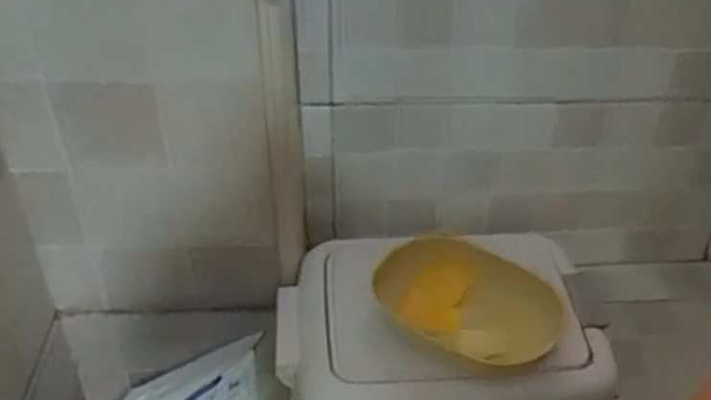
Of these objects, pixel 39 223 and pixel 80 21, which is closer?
pixel 80 21

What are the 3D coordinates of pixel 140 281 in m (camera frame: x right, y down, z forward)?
(-0.185, 0.071, 0.667)

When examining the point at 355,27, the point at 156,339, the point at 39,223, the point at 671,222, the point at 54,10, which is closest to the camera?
the point at 54,10

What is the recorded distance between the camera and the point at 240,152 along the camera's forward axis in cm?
60.4

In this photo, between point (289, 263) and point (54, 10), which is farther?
point (289, 263)

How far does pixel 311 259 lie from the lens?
25.54 inches

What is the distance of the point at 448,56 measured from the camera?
105.4 cm

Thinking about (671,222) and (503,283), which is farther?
(671,222)

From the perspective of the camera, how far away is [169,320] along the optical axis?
695 mm

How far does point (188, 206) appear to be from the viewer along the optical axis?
61.9 centimetres

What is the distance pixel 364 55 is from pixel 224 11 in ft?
1.697

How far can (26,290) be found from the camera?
0.643m

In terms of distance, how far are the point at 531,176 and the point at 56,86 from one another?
0.751m

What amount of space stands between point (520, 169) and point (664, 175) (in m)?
0.228

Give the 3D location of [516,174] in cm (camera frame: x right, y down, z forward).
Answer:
(24.6, -4.0, 112.3)

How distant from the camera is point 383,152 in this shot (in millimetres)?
1068

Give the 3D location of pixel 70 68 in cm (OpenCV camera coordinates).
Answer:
(-19.7, -9.1, 54.6)

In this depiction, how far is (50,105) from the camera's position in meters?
0.561

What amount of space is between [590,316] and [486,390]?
0.614 m

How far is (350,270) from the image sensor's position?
0.626 meters

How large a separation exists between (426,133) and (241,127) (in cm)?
49.9

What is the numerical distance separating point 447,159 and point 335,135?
170mm

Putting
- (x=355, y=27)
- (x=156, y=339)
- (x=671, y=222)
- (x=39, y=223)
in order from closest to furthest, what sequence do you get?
(x=39, y=223), (x=156, y=339), (x=355, y=27), (x=671, y=222)
